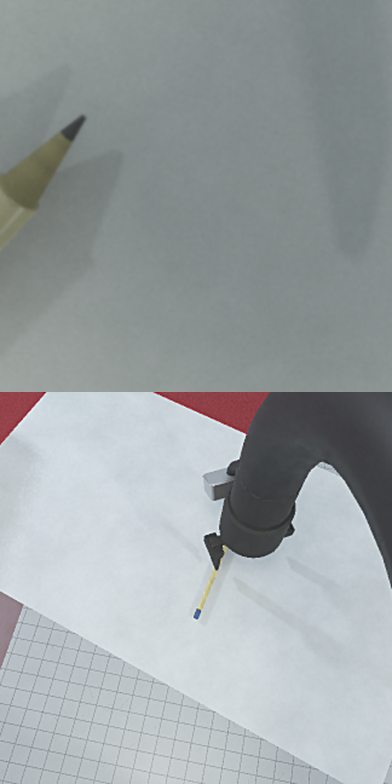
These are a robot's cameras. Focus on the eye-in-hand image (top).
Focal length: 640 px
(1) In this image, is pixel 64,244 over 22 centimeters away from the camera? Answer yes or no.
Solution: no
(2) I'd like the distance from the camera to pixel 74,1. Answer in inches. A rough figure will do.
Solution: Maybe 3 inches.
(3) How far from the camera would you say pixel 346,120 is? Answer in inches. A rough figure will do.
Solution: Somewhere near 3 inches.
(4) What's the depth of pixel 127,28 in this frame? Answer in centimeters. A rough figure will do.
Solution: I'd estimate 8 centimeters.
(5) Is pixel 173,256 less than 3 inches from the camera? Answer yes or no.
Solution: no
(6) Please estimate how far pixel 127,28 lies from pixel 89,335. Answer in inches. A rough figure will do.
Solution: 2 inches or so.
